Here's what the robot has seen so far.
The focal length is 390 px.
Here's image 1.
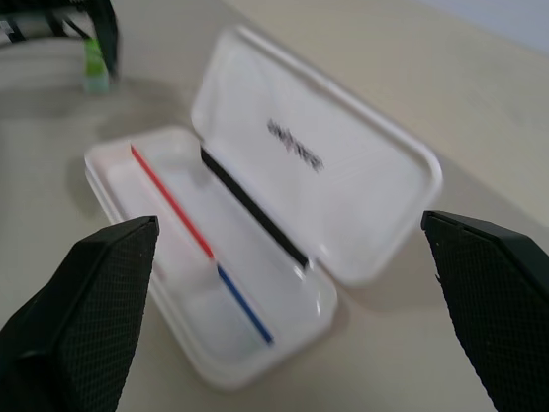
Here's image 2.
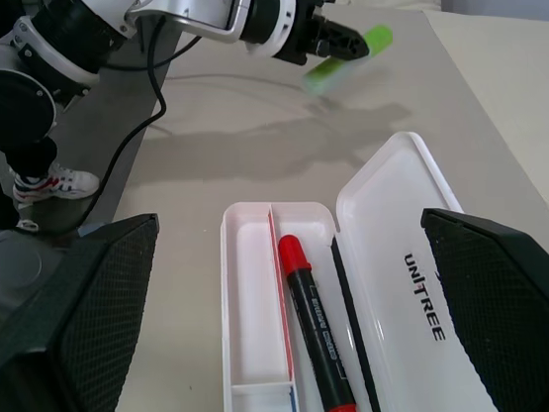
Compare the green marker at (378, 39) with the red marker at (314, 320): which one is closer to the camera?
the red marker
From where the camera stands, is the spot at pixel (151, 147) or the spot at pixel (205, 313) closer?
the spot at pixel (205, 313)
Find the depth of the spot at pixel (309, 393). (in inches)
approx. 9.4 inches
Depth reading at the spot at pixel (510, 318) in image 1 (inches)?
approx. 2.7 inches
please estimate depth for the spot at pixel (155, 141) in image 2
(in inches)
approx. 14.6 inches
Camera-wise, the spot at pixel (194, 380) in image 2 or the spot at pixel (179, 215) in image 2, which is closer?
the spot at pixel (194, 380) in image 2
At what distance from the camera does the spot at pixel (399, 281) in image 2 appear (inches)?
approx. 9.6 inches
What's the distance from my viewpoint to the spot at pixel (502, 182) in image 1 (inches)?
approx. 14.0 inches
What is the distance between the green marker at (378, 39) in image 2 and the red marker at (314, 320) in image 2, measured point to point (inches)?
approx. 9.8 inches
